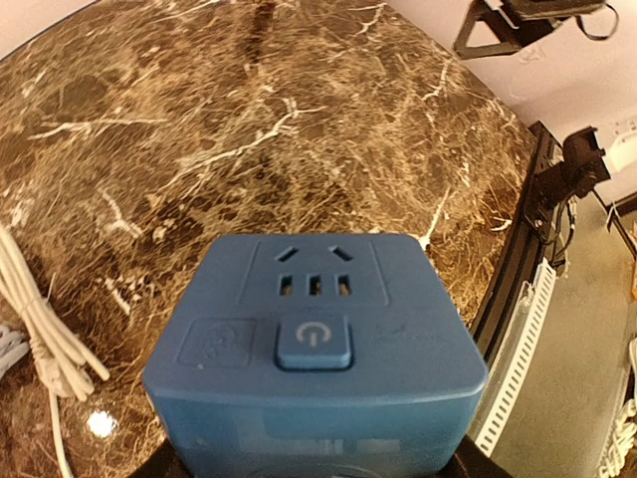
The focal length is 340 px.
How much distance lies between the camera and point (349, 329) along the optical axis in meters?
0.060

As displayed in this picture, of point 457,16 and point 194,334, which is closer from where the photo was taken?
point 194,334

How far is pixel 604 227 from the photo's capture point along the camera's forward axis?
577 millimetres

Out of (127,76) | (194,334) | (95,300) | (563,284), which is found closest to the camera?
(194,334)

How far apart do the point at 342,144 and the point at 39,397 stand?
42.4 centimetres

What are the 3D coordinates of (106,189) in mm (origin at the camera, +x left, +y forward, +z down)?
(203, 297, -50)

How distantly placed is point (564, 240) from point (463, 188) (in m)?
0.255

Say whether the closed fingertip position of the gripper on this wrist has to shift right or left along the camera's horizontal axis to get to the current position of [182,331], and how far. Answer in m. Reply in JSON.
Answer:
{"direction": "left", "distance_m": 0.027}

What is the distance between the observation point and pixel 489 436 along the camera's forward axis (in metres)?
0.333

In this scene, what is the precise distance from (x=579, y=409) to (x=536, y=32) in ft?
1.823

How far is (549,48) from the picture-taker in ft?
1.564

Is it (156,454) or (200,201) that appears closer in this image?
(156,454)

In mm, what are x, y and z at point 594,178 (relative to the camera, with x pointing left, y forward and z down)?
(-425, 381, -91)

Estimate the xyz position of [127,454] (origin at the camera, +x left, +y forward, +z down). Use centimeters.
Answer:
(16.0, 22.9, 18.8)

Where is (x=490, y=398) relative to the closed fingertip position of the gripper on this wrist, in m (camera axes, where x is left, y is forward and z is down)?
(-0.219, 0.257, 0.141)

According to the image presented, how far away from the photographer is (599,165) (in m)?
0.365

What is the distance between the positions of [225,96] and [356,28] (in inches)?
11.28

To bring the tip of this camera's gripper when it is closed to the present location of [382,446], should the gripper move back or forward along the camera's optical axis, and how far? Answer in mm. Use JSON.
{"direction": "back", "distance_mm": 42}

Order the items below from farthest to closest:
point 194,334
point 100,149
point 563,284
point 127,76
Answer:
1. point 563,284
2. point 127,76
3. point 100,149
4. point 194,334

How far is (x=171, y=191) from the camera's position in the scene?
318 millimetres

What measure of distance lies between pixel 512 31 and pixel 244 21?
364 mm

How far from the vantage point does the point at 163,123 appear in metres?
0.337

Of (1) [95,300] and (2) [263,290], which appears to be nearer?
(2) [263,290]

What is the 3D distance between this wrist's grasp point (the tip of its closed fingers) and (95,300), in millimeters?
261

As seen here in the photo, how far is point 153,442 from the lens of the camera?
0.240 m

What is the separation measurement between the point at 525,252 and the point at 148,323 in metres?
0.503

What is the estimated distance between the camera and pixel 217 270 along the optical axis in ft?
0.267
